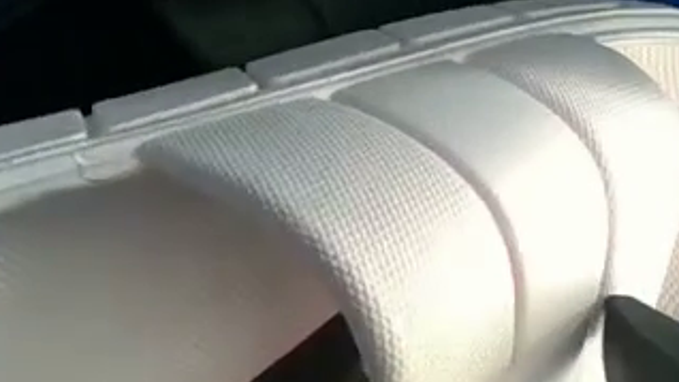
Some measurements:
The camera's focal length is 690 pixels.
Please compute the straight-line distance between pixel x=176, y=28 and pixel x=293, y=376. I need it in millimetres.
=> 76 millimeters.
From the camera, how far is pixel x=558, y=13 (millimetres)?
=> 119 millimeters.
Depth reading at pixel x=404, y=199 (millimetres)?
=> 89 millimeters.
Camera-to-pixel x=293, y=376 range (millimetres)?
=> 77 millimeters.
depth from camera for pixel x=150, y=186
I need it in millimetres.
=> 102 millimeters.
Quick one: depth of pixel x=675, y=71 (millimetres)?
=> 121 millimeters.
